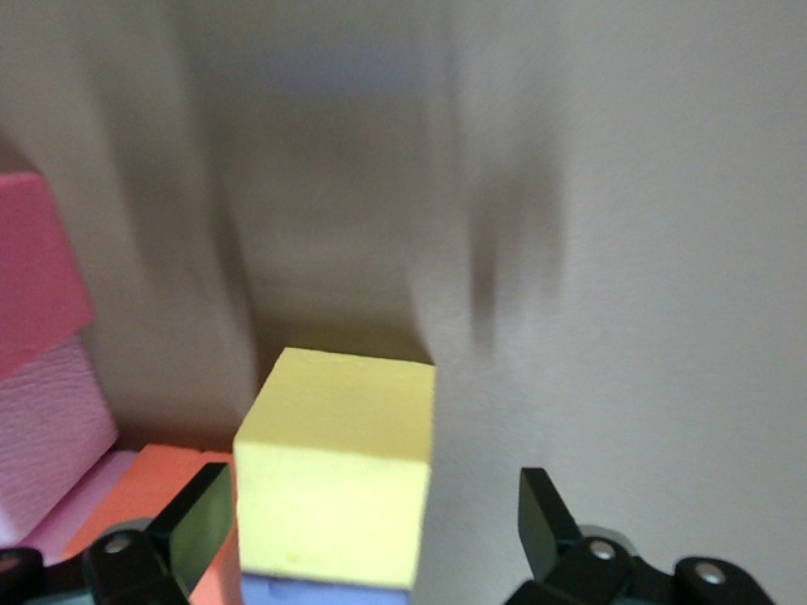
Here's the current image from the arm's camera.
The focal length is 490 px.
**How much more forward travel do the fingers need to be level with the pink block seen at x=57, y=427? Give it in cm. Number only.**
3.2

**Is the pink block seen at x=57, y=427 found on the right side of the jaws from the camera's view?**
No

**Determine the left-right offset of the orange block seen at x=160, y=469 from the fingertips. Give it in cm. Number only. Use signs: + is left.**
+10.1

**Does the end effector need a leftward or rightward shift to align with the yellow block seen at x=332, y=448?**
left

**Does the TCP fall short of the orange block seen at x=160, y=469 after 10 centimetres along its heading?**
No

